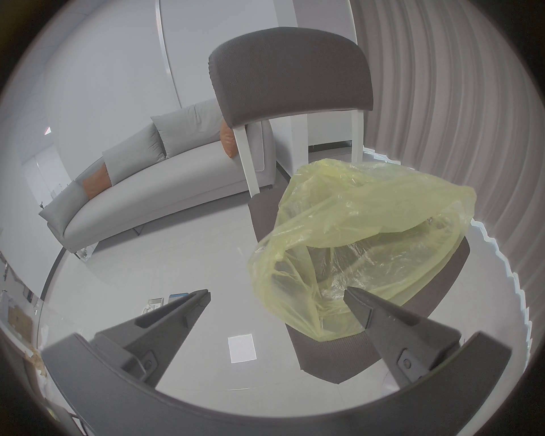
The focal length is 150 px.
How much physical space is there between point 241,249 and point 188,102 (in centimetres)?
146.5

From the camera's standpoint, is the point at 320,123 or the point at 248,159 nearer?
the point at 248,159

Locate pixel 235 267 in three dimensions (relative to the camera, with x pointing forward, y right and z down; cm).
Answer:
(70.3, -19.0, 24.6)

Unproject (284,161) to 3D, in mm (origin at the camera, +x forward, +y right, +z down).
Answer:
(1157, 95, -466)

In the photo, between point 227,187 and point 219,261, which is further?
point 227,187

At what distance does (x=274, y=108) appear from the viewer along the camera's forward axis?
25.2cm

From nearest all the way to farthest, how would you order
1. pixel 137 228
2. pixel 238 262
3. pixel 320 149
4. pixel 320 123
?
pixel 238 262, pixel 137 228, pixel 320 123, pixel 320 149

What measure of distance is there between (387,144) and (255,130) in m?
1.514

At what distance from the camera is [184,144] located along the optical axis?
1043 mm

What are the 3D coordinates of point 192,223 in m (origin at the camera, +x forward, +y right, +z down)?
(1.012, -0.597, 0.037)

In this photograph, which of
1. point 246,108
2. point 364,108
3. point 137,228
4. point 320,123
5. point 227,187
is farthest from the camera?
point 320,123

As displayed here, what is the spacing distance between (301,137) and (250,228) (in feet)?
2.235

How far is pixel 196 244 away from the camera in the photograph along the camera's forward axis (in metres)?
0.854

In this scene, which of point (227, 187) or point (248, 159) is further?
point (227, 187)

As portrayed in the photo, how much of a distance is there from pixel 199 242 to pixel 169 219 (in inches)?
20.49

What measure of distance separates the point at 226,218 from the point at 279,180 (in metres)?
0.551

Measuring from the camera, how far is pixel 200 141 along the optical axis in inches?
42.10

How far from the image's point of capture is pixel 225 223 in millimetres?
959

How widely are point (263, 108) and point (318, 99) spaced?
124 millimetres

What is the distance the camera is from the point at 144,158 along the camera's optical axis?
3.191 ft

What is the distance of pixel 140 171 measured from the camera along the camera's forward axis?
99.5 cm

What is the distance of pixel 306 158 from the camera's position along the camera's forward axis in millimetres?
1000

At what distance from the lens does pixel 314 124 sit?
1.476 meters
